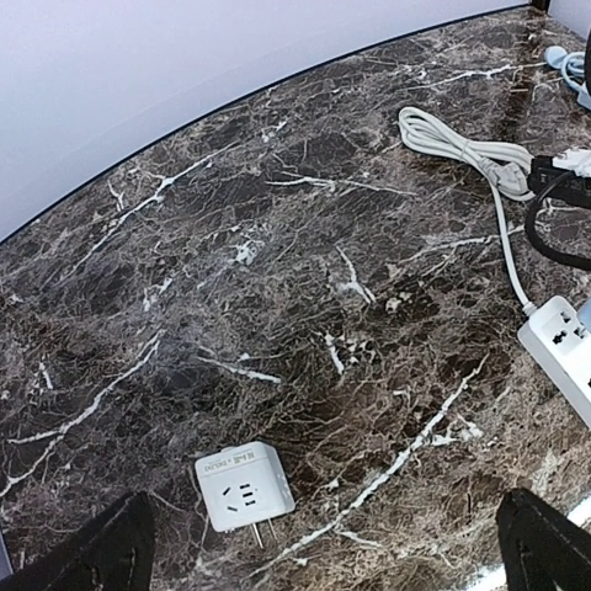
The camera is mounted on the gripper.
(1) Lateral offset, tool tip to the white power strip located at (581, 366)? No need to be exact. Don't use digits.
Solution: twenty-two centimetres to the right
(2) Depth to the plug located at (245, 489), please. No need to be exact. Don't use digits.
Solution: twenty-seven centimetres
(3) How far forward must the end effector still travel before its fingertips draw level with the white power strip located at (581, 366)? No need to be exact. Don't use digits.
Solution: twenty centimetres
